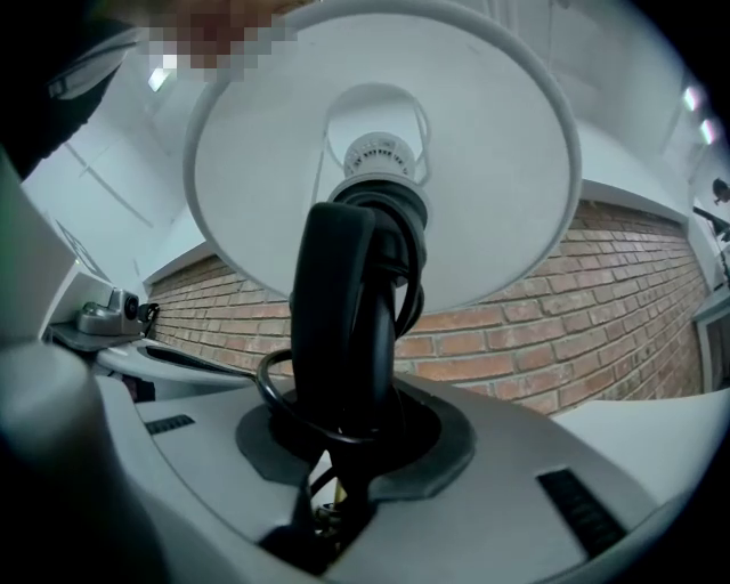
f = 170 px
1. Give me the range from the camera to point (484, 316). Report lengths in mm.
375 mm
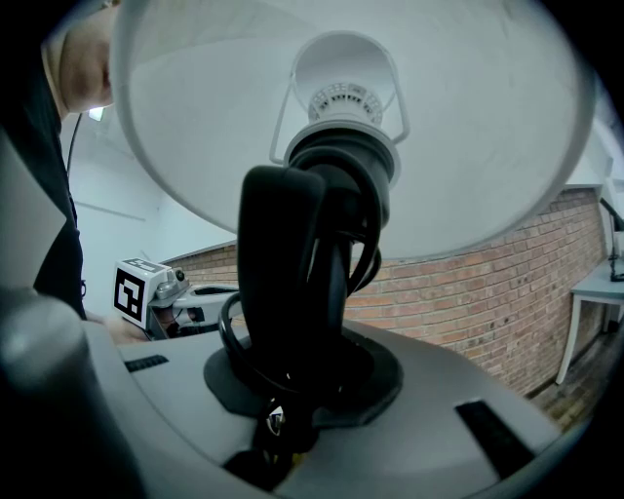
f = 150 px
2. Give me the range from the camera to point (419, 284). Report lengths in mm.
584 mm
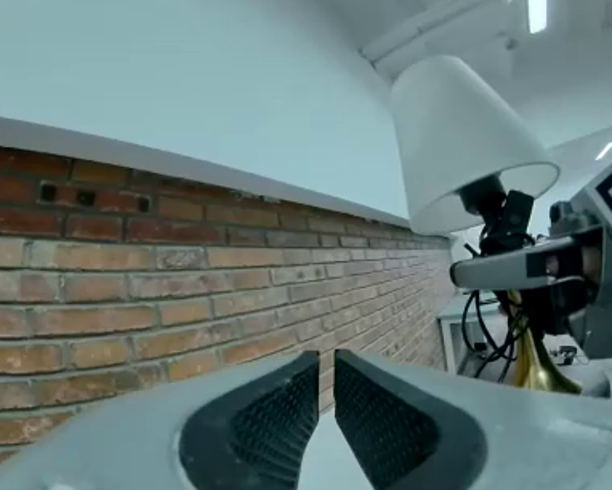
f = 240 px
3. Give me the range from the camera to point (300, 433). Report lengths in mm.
89 mm
